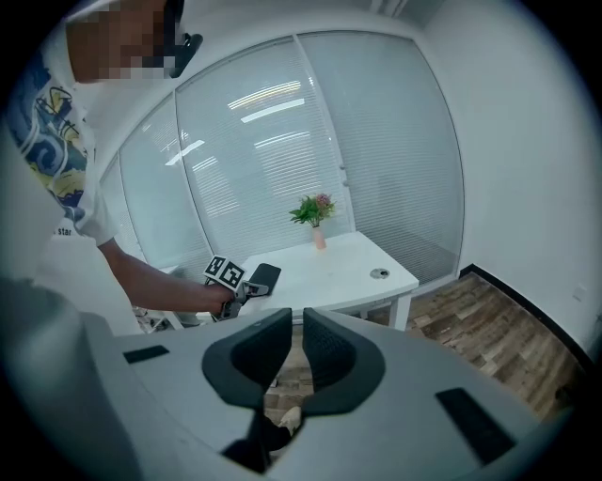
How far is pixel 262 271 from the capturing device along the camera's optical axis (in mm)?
655

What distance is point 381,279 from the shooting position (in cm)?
41.8

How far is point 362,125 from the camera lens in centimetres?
75.6

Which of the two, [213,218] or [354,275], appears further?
[213,218]

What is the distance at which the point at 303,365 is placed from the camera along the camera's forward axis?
82.4cm

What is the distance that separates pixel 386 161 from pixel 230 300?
44.28 inches

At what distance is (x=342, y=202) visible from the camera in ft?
2.966

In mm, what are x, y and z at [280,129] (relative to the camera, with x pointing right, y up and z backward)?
(-123, 709, -799)

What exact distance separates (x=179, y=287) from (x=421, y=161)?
1.441m

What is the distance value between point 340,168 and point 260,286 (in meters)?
0.817

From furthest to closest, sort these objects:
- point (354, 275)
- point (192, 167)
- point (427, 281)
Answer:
point (427, 281) > point (192, 167) > point (354, 275)

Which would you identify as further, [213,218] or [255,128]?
[213,218]

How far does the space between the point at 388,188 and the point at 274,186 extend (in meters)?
0.784

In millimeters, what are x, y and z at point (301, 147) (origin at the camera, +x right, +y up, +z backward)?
(13, 574, -828)

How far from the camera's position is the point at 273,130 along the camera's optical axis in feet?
2.635

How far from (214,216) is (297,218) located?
0.702 meters

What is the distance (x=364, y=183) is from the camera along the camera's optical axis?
2.826ft

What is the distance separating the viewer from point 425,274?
3.289 ft

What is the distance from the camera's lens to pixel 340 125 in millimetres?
772

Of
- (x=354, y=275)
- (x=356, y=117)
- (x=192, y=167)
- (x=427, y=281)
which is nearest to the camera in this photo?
(x=354, y=275)

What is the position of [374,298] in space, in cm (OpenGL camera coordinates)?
(22.4, -18.4, -37.4)

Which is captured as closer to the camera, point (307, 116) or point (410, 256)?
point (307, 116)

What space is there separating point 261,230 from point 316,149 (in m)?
0.664
